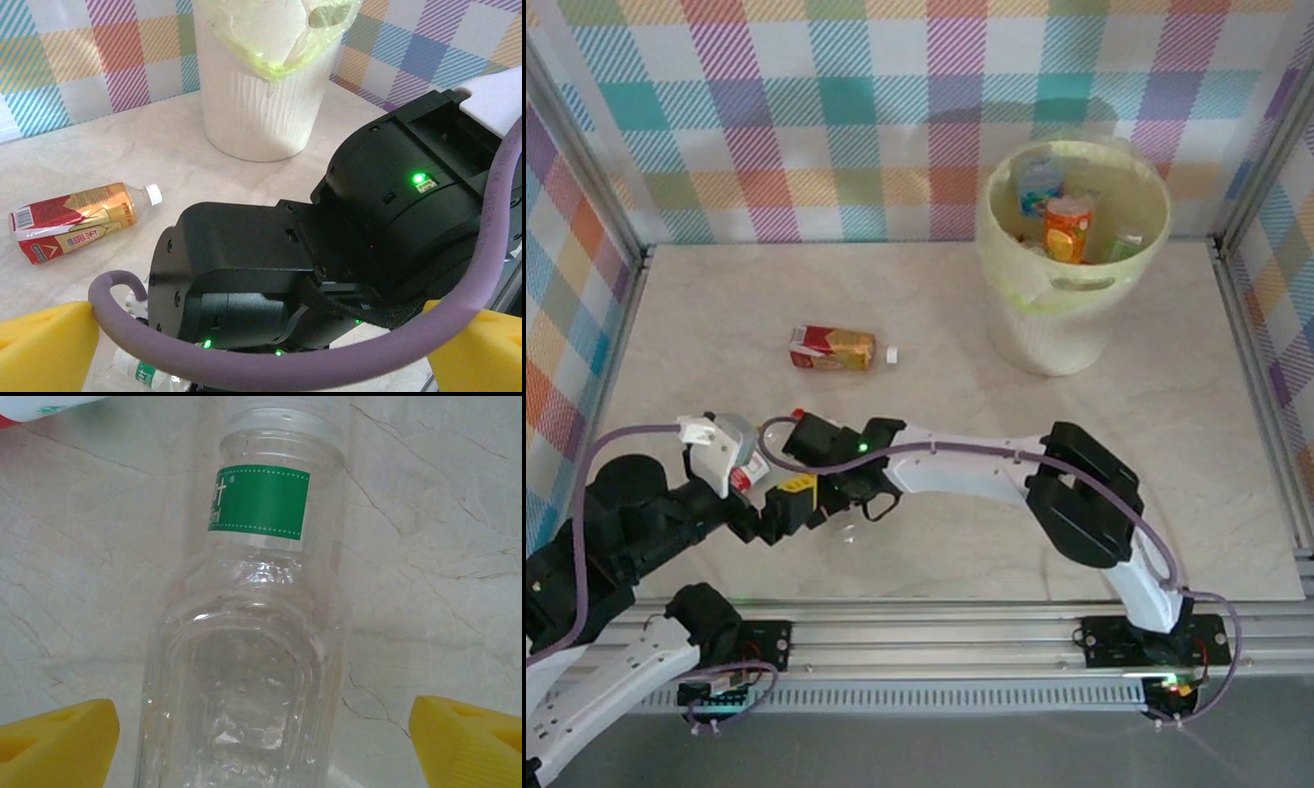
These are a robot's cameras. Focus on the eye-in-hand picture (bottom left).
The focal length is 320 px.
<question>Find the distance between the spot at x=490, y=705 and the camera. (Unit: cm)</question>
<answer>I'd say 12.6 centimetres.</answer>
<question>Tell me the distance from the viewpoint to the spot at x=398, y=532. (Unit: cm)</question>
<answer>Around 12.6 centimetres.</answer>
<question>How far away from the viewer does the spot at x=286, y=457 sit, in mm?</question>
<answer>The depth is 88 millimetres.</answer>
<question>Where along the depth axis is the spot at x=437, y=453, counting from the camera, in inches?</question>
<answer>It's 4.8 inches away.</answer>
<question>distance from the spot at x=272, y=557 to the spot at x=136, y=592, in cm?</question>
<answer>About 7.9 centimetres apart.</answer>
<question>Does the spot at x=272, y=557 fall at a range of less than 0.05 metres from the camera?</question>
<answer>no</answer>
